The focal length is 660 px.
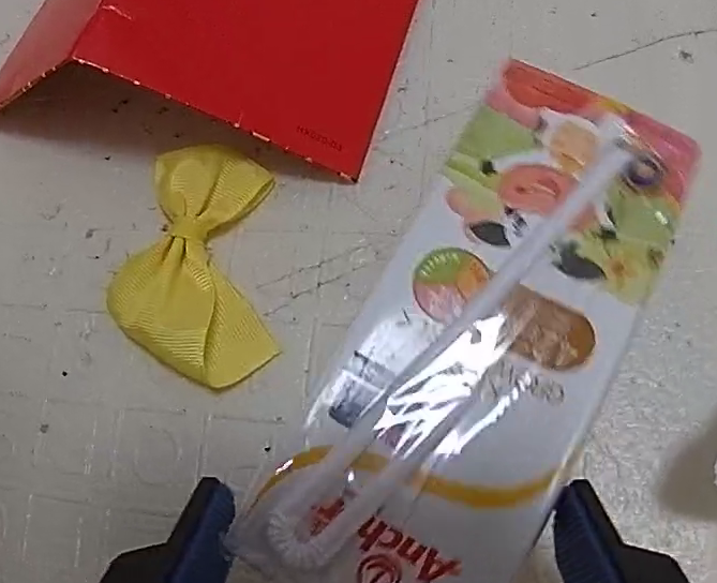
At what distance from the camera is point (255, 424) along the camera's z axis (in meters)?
0.153

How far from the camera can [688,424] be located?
5.61 inches

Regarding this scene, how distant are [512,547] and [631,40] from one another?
161 millimetres

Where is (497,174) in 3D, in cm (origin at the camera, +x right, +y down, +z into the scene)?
(2.7, -2.3, 12.7)

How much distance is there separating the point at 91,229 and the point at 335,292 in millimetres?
75

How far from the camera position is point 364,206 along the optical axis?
0.173m

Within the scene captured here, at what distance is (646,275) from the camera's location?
0.116m

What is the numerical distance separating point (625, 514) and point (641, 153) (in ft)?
0.265

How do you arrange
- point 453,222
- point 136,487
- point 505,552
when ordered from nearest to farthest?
1. point 505,552
2. point 453,222
3. point 136,487

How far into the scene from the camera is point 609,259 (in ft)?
0.385

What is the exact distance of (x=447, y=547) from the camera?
0.342ft

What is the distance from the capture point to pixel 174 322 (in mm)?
157

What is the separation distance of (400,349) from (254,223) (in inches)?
2.87

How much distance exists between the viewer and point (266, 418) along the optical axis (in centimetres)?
15.4

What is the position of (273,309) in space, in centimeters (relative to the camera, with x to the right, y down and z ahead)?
(-2.1, 0.4, 16.4)

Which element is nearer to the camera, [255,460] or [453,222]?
[453,222]

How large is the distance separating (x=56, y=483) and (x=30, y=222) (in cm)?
7.9

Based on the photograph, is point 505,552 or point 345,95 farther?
point 345,95

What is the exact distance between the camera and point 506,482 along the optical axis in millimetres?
107

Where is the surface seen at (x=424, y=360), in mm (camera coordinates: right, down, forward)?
(12, 12, 115)

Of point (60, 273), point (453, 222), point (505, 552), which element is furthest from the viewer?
point (60, 273)

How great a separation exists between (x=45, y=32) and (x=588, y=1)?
0.175 metres

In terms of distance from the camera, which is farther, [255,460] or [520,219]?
[255,460]
